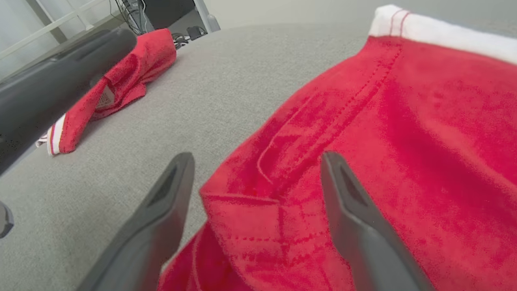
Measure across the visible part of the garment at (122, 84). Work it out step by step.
True size ≈ 21.3 cm
Endpoints: (55, 154), (171, 35)
Size in pixels = √((171 − 55)² + (154 − 35)²) = 166 px
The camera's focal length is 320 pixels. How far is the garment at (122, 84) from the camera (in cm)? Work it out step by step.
Depth = focal length × true size / size in pixels = 320 × 21.3 / 166 = 41.1 cm
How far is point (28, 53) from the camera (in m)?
2.460
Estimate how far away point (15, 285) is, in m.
0.228
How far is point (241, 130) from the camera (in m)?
0.253
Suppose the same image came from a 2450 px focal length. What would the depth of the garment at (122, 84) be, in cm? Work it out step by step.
Depth = focal length × true size / size in pixels = 2450 × 21.3 / 166 = 314.4 cm
